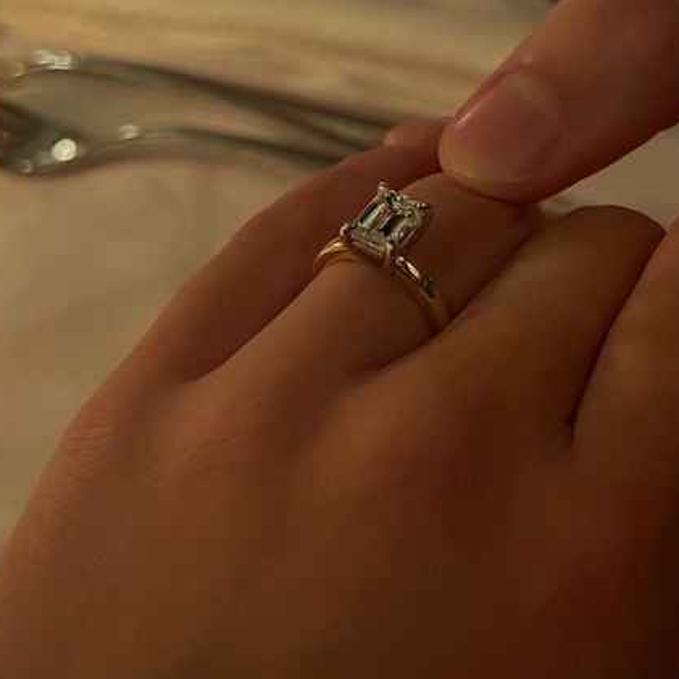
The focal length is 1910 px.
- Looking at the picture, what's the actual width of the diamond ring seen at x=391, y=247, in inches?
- 0.7 in.
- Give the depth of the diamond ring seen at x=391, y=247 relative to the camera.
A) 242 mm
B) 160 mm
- A
